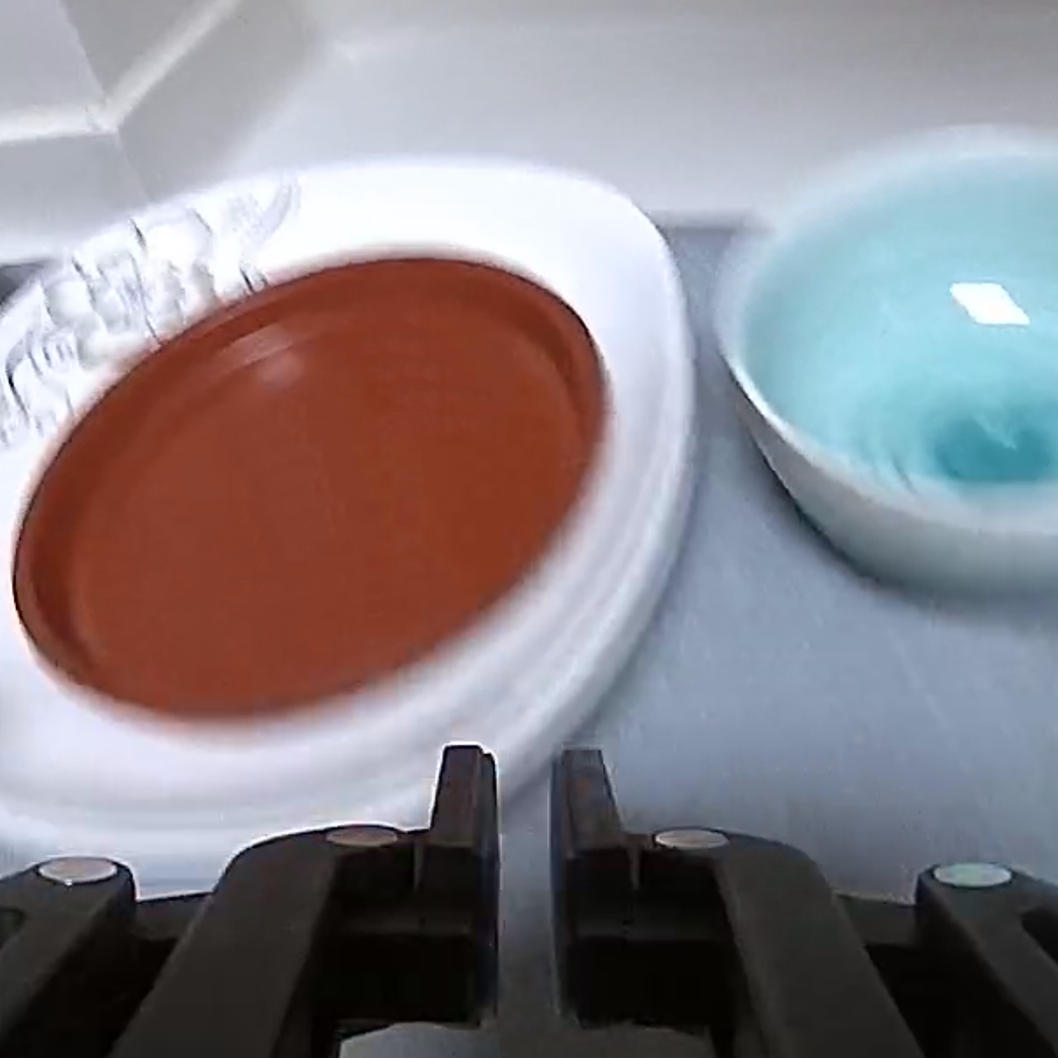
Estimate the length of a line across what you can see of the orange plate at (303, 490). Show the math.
Physical size ~ 15.2 cm
Edges: (27, 631), (593, 348)
Apparent size = sqrt((593 - 27)**2 + (631 - 348)**2) = 633 px
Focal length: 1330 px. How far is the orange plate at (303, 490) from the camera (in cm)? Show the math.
Distance = focal length * physical size / apparent size = 1330 * 15.2 / 633 = 31.9 cm
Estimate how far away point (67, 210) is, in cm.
45.8
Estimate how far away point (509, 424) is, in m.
0.314
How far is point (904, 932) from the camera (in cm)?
8.6
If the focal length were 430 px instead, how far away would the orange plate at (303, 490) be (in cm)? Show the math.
Distance = focal length * physical size / apparent size = 430 * 15.2 / 633 = 10.3 cm
